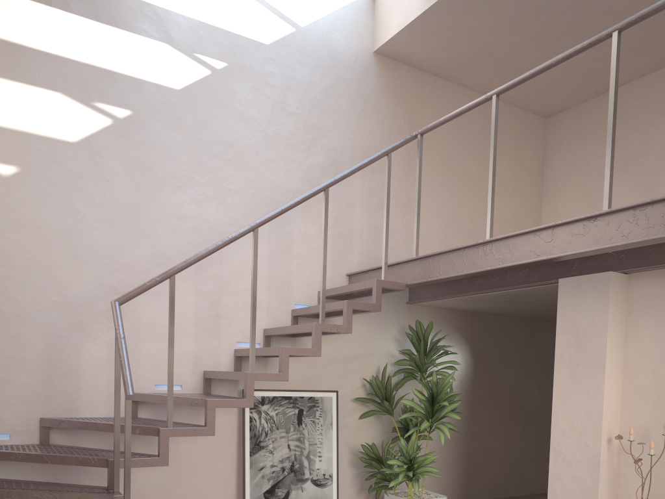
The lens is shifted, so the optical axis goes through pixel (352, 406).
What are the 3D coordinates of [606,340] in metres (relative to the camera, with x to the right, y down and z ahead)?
(1.61, -0.42, 3.73)

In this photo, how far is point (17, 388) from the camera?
404 centimetres

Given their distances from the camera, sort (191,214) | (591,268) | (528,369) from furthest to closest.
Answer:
(528,369) > (191,214) > (591,268)

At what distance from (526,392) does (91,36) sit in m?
5.22

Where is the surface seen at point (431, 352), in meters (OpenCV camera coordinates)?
(0.74, -0.51, 5.50)

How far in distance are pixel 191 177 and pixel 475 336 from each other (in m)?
3.22

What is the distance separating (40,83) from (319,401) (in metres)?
3.06

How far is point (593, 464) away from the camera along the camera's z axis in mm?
3810

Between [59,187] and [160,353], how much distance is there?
4.33ft

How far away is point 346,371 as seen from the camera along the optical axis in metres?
5.43

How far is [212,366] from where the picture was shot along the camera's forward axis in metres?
4.75

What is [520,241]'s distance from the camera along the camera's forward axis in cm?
365

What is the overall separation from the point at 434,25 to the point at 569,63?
1.42 meters

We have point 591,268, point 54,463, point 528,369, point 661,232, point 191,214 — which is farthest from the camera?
point 528,369

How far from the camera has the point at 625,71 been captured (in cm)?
554

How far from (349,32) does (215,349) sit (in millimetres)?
3091

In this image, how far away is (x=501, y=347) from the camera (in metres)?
6.46

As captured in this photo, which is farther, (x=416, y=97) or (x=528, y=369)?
(x=528, y=369)

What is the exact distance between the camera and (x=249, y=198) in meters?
4.83

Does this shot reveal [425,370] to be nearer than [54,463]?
No

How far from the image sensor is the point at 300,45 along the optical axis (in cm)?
498

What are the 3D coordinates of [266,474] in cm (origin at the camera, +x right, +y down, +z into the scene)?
(-71, 56, 490)

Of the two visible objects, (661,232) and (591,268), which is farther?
(591,268)
